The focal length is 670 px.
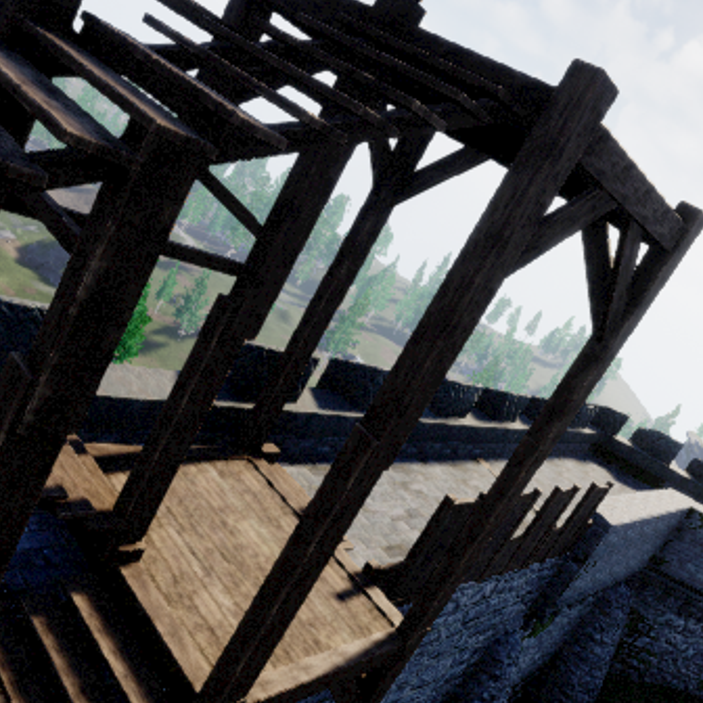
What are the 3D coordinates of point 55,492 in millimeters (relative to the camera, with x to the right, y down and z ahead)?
(-2570, 1275, 6267)

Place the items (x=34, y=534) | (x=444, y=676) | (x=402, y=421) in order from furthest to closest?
(x=444, y=676), (x=34, y=534), (x=402, y=421)

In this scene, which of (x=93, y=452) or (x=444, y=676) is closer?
(x=93, y=452)

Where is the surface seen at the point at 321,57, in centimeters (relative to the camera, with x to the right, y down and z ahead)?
(-16, -189, 451)

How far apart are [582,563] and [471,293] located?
13127 millimetres

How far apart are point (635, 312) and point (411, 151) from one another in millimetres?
3900

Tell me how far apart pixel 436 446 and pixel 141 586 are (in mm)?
10018

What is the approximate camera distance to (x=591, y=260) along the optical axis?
734cm

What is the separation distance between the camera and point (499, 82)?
15.9 ft

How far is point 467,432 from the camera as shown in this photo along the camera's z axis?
16.7 metres

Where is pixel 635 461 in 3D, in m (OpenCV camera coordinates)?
(11.30, 4.38, 25.10)

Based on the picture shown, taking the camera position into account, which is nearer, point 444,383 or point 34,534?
point 34,534

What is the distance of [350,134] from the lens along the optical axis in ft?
13.0

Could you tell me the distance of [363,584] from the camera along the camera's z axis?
8.76 meters

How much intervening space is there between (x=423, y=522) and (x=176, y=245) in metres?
8.87

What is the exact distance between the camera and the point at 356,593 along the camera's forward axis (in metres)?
8.62

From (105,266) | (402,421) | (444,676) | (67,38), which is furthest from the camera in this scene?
(444,676)

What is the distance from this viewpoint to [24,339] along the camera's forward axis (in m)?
8.58

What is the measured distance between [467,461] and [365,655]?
10312 millimetres

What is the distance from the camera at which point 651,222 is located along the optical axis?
6.00m

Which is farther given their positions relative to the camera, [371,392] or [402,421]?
[371,392]

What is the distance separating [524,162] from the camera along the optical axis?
4.55m

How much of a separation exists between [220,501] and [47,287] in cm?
8390
